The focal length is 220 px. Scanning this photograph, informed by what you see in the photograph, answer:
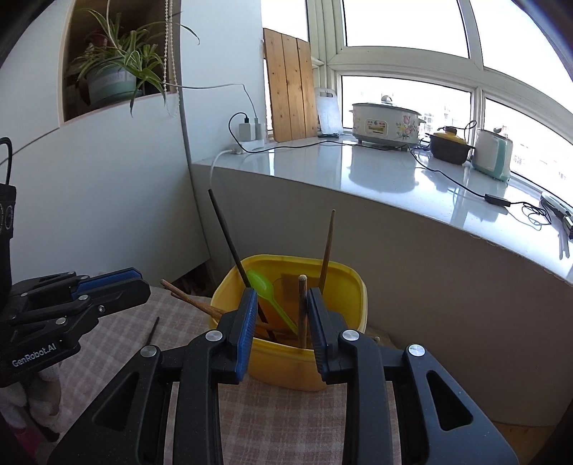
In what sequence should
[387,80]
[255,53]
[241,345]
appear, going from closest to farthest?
[241,345] → [255,53] → [387,80]

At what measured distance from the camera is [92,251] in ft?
1.241

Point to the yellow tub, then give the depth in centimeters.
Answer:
[360, 304], 18.8 centimeters

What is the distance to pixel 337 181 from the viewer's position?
325mm

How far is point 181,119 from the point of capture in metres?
0.453

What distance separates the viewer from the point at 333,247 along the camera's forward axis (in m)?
0.336

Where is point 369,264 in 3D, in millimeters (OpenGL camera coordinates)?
(128, -39, -303)

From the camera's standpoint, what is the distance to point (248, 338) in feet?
0.273

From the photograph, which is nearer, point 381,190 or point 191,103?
point 381,190

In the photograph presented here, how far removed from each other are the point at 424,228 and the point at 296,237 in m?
0.213

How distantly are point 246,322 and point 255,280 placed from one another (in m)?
0.157

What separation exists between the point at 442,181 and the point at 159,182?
64.0cm

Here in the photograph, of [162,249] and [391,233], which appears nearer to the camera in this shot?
[391,233]

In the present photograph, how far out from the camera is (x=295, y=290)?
26.2cm

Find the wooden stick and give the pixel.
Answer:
(303, 311)

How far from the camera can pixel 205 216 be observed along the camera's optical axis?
0.581m

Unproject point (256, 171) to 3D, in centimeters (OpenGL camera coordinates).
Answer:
(-4.6, 12.2, -39.1)

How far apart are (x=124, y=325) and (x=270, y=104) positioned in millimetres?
726

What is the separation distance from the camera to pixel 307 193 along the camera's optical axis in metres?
0.327
